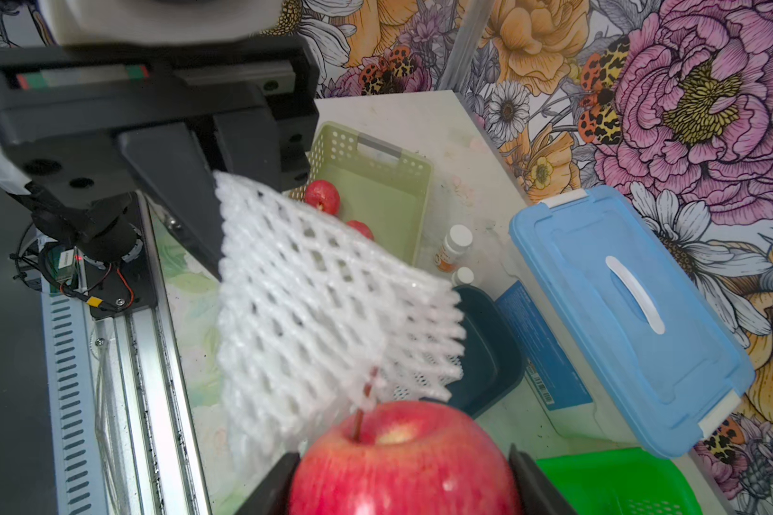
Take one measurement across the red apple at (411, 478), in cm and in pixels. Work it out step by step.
Real size ≈ 5.4 cm
Edges: (293, 478), (513, 478)
Size in the image = 513 - 293 = 220 px
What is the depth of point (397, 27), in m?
0.688
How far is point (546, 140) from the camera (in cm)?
69.9
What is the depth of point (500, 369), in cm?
52.3
